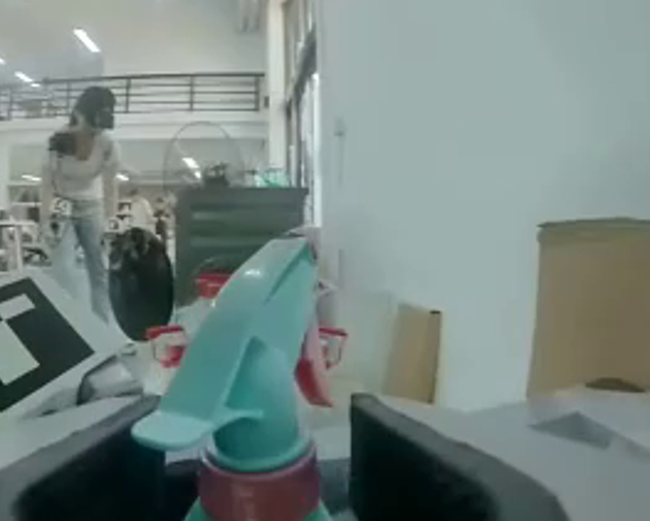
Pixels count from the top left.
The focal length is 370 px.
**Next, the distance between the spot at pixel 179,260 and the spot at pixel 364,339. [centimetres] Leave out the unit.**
74.4

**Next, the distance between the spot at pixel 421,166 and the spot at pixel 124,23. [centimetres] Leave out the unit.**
641.4

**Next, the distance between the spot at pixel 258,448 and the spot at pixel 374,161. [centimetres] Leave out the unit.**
157.4

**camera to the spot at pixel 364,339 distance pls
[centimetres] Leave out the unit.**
129.0

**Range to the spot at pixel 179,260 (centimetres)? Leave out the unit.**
136.9

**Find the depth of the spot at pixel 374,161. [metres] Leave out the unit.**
1.572

